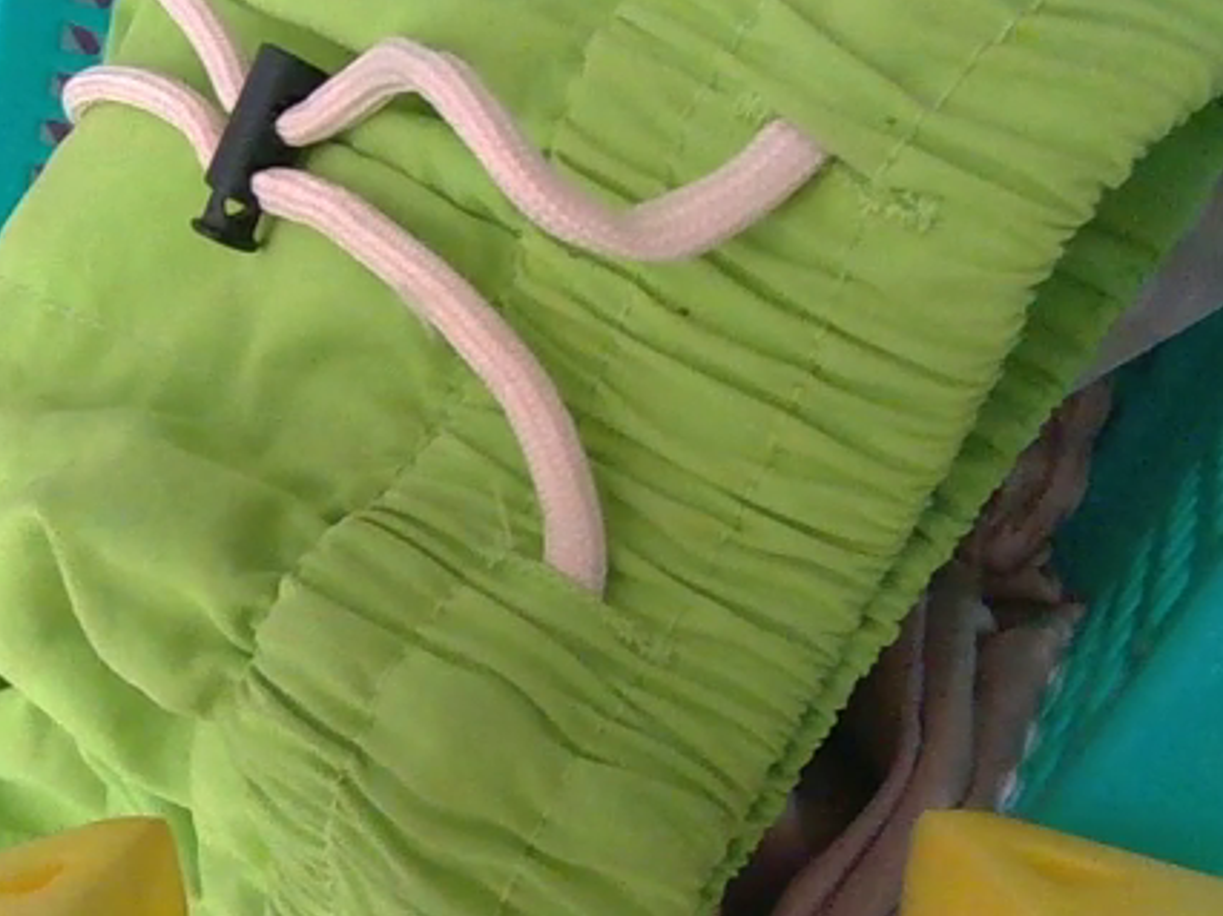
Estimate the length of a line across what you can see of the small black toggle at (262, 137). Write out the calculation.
Physical size ≈ 2.2 cm
Edge pixels: (222, 242), (294, 54)
Size in the image = √((294 − 222)² + (242 − 54)²) = 201 px
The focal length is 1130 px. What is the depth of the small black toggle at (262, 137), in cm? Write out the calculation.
Depth = focal length × physical size ÷ size in the image = 1130 × 2.2 ÷ 201 = 12.4 cm
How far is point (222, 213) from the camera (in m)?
0.13
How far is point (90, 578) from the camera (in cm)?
11.8
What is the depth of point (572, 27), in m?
0.12
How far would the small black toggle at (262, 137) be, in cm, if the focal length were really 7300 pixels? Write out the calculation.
Depth = focal length × physical size ÷ size in the image = 7300 × 2.2 ÷ 201 = 79.9 cm
